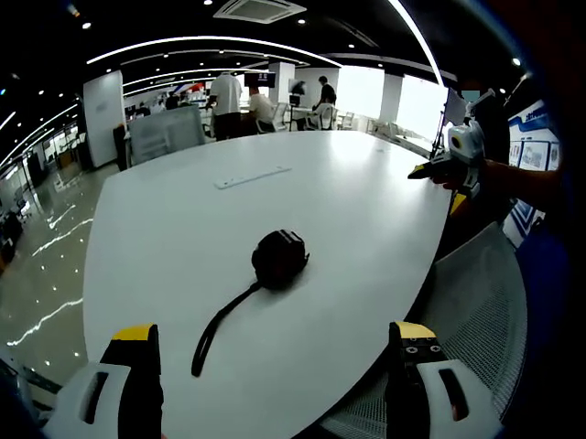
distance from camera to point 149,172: 0.690 m
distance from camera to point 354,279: 0.331 m
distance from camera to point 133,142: 0.771 m
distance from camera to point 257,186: 0.588 m
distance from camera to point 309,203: 0.523 m
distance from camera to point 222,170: 0.677 m
